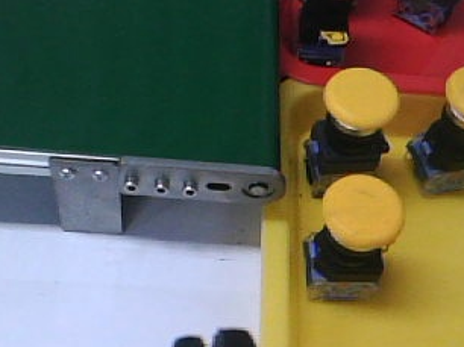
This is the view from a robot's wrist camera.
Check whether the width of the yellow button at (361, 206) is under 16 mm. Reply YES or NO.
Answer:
NO
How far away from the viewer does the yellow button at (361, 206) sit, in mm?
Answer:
Looks like 338 mm.
